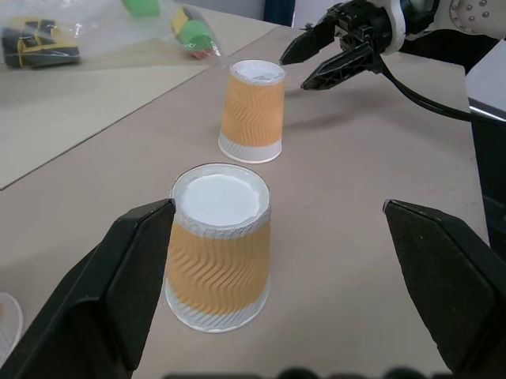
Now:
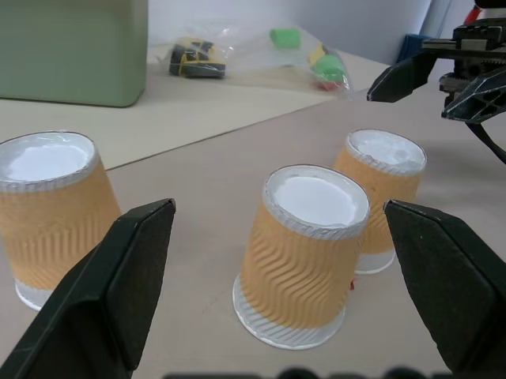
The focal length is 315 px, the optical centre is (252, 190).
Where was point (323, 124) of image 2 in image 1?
[205, 98]
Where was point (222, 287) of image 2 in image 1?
hidden
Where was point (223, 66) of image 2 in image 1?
[75, 50]
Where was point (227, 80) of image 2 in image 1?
[82, 65]
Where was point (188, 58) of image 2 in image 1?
[27, 45]
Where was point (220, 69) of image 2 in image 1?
[73, 53]
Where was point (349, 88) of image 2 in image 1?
[220, 54]
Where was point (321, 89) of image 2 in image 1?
[192, 59]
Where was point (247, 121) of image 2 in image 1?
[123, 111]
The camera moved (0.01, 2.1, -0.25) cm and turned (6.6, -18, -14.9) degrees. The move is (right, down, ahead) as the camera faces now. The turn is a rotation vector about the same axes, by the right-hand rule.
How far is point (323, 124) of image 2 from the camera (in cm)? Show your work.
In image 1: (205, 98)
Lens distortion: small
Without the rotation = (205, 98) rotated by (-6.6, 18, 14.9) degrees = (324, 139)
Shift in y = 139 − 124 = 15 px
Pixels from centre = 139 − 190 = -51 px
Depth = (focal length × move down − pixels from centre × move ahead) ÷ shift = (315 × 2.1 − (-51) × (-0.25)) ÷ 15 = (661.5 − 12.75) ÷ 15 = 648.75 ÷ 15 = 43.2 cm
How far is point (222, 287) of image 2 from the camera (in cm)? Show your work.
In image 1: hidden, so can't triangulate
Depth by eye ≈ 21.2 cm
